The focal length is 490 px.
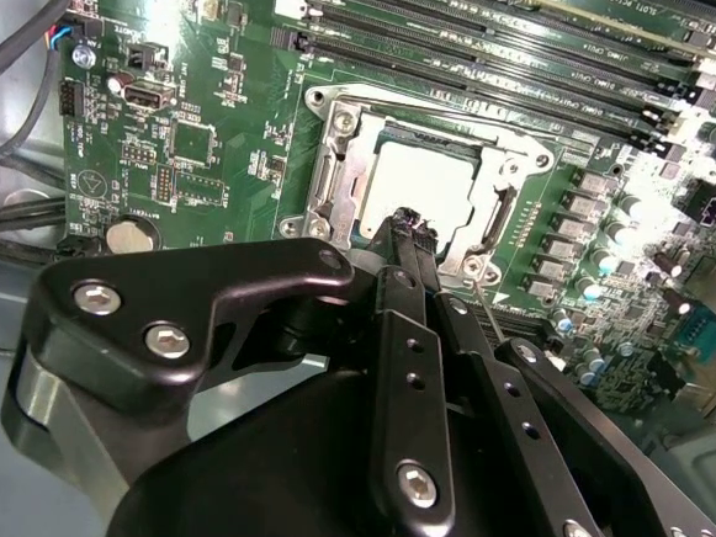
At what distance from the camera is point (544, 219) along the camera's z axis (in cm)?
21.1

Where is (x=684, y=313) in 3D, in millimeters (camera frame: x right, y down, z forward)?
(159, 22, 233)

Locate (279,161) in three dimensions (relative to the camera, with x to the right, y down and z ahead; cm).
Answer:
(-3.2, -4.4, 20.0)

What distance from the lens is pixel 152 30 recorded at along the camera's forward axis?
0.179m

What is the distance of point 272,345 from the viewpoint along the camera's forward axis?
108 millimetres

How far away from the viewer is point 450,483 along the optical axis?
0.066 metres

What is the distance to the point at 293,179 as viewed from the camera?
0.205m

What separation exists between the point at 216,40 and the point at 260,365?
0.429ft

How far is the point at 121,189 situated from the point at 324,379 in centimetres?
16.3

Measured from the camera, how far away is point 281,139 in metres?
0.197

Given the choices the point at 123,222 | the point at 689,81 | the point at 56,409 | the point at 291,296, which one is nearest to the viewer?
the point at 56,409

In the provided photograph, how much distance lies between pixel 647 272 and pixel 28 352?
23.8 cm

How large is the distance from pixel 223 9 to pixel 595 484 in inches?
7.24

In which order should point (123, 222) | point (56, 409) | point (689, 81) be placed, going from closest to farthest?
point (56, 409)
point (689, 81)
point (123, 222)

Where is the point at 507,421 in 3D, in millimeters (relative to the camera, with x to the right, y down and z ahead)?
(26, 26, 83)

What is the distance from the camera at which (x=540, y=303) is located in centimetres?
23.1

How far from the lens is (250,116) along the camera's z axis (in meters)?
0.193

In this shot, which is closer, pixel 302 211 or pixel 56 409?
pixel 56 409

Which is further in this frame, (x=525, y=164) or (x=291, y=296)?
(x=525, y=164)

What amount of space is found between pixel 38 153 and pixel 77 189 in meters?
0.030

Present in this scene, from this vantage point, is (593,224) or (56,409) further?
(593,224)

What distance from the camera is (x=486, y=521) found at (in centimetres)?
7.0

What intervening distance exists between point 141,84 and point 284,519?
16.9cm
